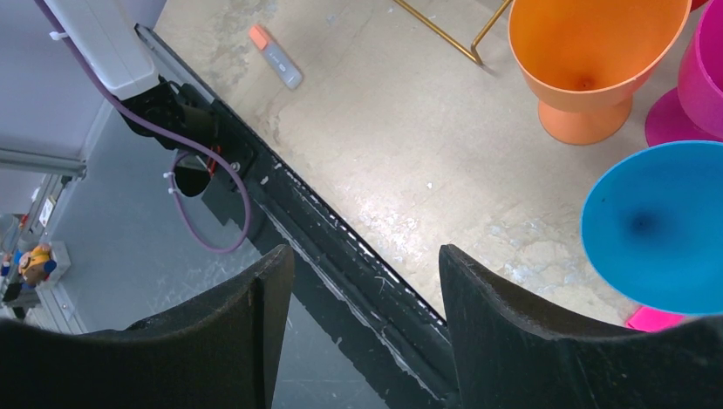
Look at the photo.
Question: Which object lies further away from the lens, the point at x=470, y=90 or the point at x=702, y=202? Reply in plain English.
Answer: Probably the point at x=470, y=90.

Question: Which object lies further away from the lens, the point at x=673, y=176 or the point at x=324, y=292? Reply in plain English.
Answer: Probably the point at x=324, y=292.

Question: Which object lies further away from the lens, the point at x=263, y=286 or the point at x=269, y=248? Reply in plain English.
Answer: Probably the point at x=269, y=248.

Question: What's the distance from my viewpoint to the point at x=230, y=349 in m? Round it. Reply in plain English.
Answer: It's roughly 0.08 metres from the lens.

Question: Let me check the distance from the point at x=324, y=292 to the point at x=263, y=286. Report lengths in m. Round it. Reply in plain English.
Answer: My estimate is 0.35 metres.

Question: I need the actual distance from the point at x=269, y=248 to the point at x=470, y=90, not the on-screen one. Report lengths in m. Round it. Reply in plain English.
Answer: Close to 0.31 metres.

